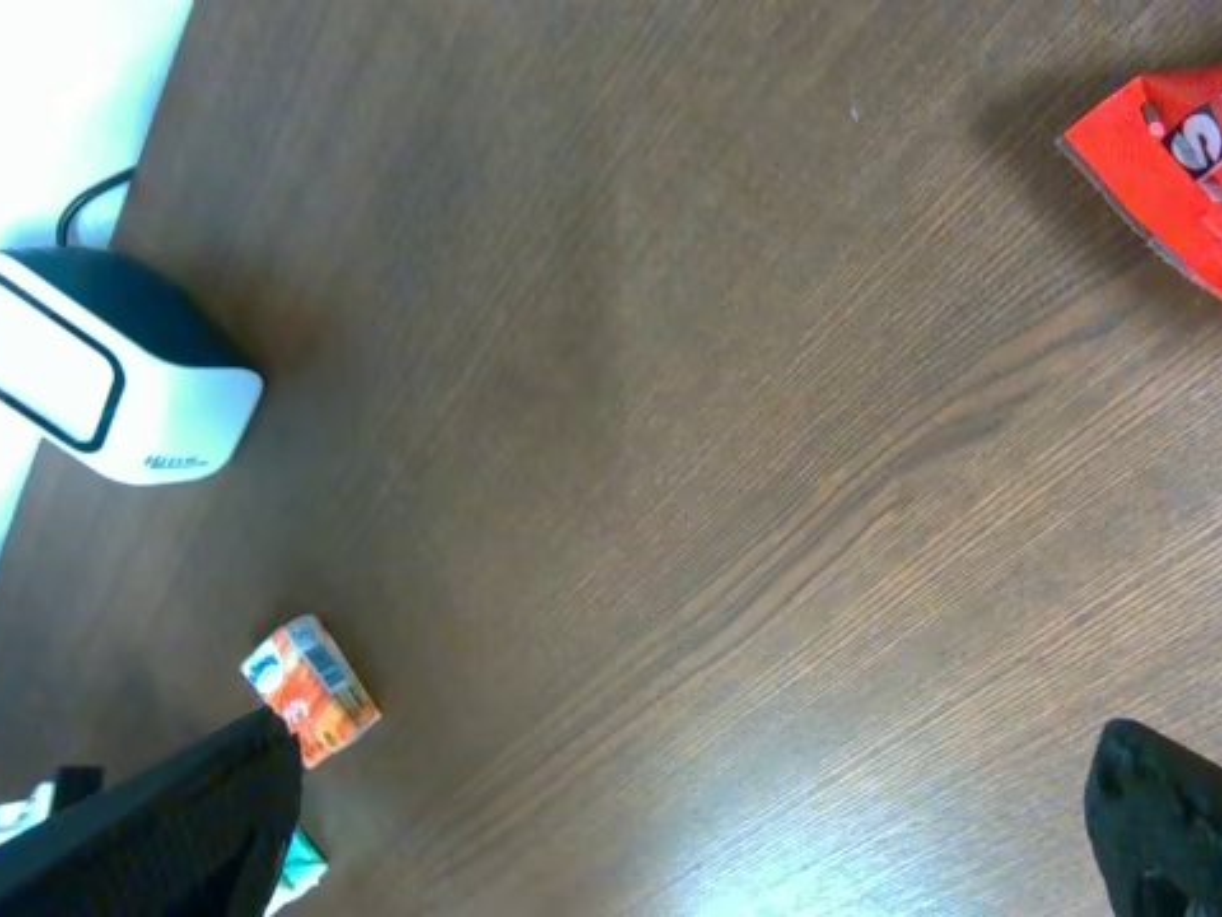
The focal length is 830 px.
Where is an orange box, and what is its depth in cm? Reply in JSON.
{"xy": [299, 673], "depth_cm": 45.9}
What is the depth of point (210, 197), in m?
0.44
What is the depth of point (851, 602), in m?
0.34
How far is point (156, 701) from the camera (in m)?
0.58
